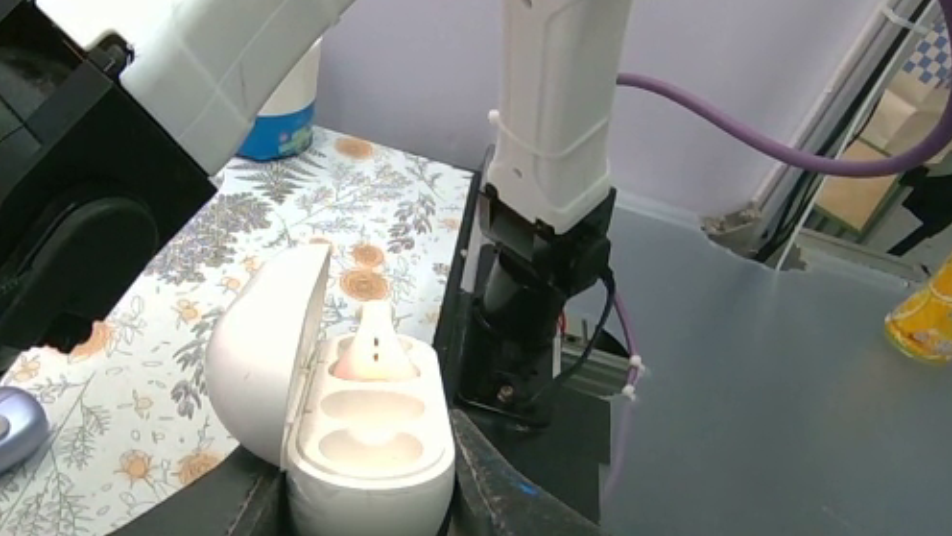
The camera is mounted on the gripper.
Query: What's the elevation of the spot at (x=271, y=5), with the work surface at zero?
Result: 29.3 centimetres
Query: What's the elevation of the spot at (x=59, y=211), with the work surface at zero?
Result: 25.0 centimetres
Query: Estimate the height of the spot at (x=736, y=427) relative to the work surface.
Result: 0.0 centimetres
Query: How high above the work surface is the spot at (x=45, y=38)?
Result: 27.7 centimetres
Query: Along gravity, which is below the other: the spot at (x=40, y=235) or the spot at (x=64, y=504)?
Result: the spot at (x=64, y=504)
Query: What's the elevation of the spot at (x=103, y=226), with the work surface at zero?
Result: 24.8 centimetres
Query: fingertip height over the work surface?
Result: 26.5 centimetres
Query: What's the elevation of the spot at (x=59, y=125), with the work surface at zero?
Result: 27.0 centimetres
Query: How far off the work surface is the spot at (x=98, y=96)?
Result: 27.7 centimetres
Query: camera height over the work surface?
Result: 37.7 centimetres
